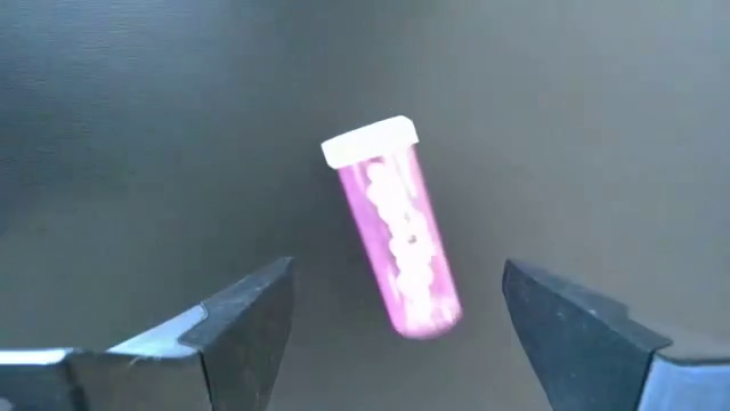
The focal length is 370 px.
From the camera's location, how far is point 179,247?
122 millimetres

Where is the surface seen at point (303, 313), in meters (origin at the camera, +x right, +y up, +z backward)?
(-0.022, -0.036, -0.128)

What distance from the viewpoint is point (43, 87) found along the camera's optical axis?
0.11 metres

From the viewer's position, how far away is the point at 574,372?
7.5 cm

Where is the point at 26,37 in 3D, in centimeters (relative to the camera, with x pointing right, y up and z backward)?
(-10.3, 5.2, -11.1)

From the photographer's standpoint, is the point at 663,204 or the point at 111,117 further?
the point at 663,204

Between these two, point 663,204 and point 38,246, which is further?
point 663,204

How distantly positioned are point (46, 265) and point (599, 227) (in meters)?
0.19

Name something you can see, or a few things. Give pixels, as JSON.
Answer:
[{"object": "pink bottle", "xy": [397, 232]}]

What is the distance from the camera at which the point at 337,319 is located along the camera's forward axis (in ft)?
0.43

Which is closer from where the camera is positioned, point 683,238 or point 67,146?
point 67,146

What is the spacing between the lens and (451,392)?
0.14m

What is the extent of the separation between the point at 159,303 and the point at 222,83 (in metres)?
0.07

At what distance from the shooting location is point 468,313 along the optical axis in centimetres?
13.5

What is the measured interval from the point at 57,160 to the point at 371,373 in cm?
12.5

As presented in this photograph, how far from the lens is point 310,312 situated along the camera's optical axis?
0.422 ft

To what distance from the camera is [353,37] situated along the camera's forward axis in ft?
0.40

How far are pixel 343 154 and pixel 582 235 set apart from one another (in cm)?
9.7
